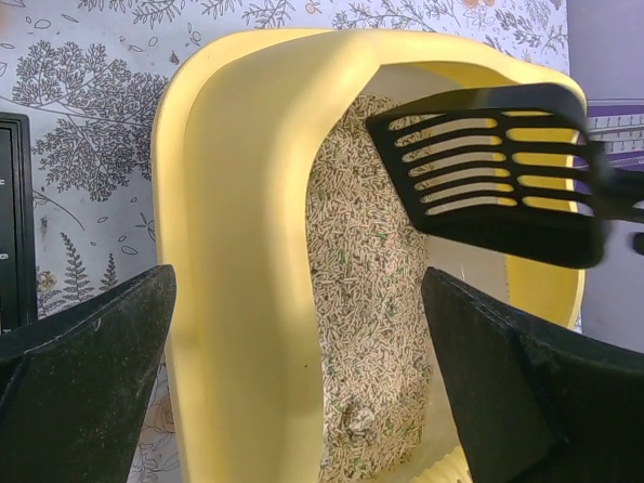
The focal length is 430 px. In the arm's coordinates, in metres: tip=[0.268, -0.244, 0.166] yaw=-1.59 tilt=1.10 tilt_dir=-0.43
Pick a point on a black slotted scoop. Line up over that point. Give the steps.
Black slotted scoop: pixel (483, 171)
Going straight down, the gripper lands at: (299, 278)
Error right in the image ≈ 0.123 m
Error up in the image ≈ 0.054 m
Image right, in the arm's axes = (cos(yaw), sin(yaw)) = (cos(-1.59), sin(-1.59)) = (-0.019, -1.000)
Image up, in the arm's axes = (-sin(yaw), cos(yaw)) = (1.000, -0.019)
Move = error right × image right + error up × image up = 0.123 × (-0.019, -1.000) + 0.054 × (1.000, -0.019) = (0.052, -0.124) m
New position = tip + move = (0.268, -0.244) + (0.052, -0.124) = (0.320, -0.368) m
Length of the move = √(0.052² + (-0.124)²) = 0.134 m
Lined up before moving (within 0.02 m)? 0.134 ≥ 0.02, so no
